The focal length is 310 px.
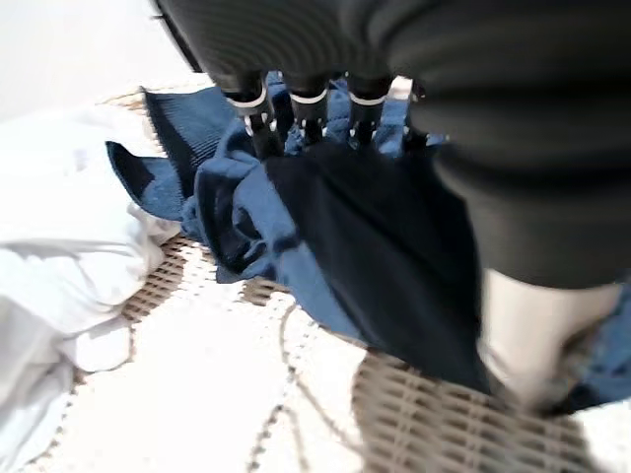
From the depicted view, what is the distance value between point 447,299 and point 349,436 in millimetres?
71

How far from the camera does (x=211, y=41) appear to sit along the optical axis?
0.071 metres

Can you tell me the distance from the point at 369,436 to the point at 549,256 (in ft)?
0.339

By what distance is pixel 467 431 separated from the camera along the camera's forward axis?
12.1 cm

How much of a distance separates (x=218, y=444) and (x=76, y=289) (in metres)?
0.126

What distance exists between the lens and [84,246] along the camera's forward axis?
0.188 meters

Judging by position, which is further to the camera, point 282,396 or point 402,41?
point 282,396

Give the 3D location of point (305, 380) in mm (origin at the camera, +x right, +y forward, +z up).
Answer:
(-8, 149, -61)

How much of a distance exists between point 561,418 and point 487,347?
0.058m

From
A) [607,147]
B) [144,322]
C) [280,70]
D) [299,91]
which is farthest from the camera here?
[144,322]

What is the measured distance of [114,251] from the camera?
7.65 inches

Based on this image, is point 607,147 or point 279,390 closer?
point 607,147

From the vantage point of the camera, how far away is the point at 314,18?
6.1 centimetres

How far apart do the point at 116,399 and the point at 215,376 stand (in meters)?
0.059

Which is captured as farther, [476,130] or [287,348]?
[287,348]

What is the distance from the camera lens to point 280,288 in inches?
7.35

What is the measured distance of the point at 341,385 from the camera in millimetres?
143

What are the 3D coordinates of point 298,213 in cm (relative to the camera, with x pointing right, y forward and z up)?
(-1.0, 12.7, 1.7)

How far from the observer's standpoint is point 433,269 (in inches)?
4.71

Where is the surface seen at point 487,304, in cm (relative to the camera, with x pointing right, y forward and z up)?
(4.4, 8.2, -1.3)

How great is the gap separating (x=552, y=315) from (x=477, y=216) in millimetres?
31

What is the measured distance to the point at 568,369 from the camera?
85mm

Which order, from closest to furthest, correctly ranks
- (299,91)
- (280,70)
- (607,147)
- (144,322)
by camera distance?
(607,147) → (280,70) → (299,91) → (144,322)
